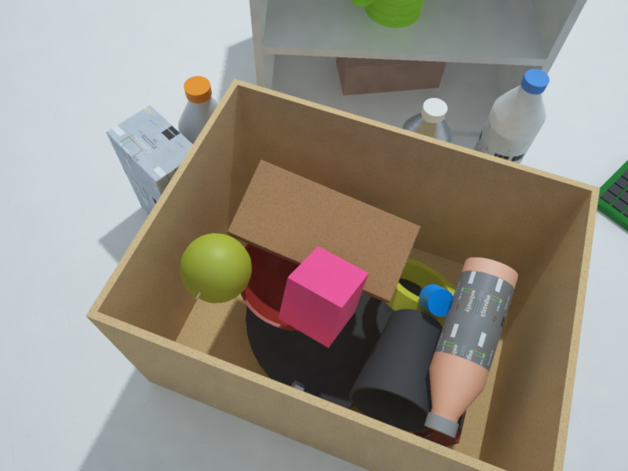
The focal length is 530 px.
**Question:** how far is the block at (x=322, y=295) from the bottle at (x=469, y=341) in real life
A. 0.302 m B. 0.155 m C. 0.079 m
**Answer:** B

**Question:** how far is the spot at pixel (x=23, y=205) from the cylinder at (x=436, y=300) in real life
A. 0.276 m B. 0.592 m
**Answer:** B

**Question:** how far is the spot at pixel (x=412, y=216) from the box at (x=325, y=223) in real life
A. 0.088 m B. 0.184 m C. 0.042 m
**Answer:** B

**Question:** how far is the spot at pixel (x=611, y=212) from the spot at pixel (x=304, y=49) in real life
A. 0.886 m B. 0.493 m
**Answer:** B

**Question:** how far is the spot at pixel (x=414, y=292) from the spot at pixel (x=184, y=259) in real life
A. 0.319 m B. 0.179 m C. 1.018 m D. 0.570 m
**Answer:** A

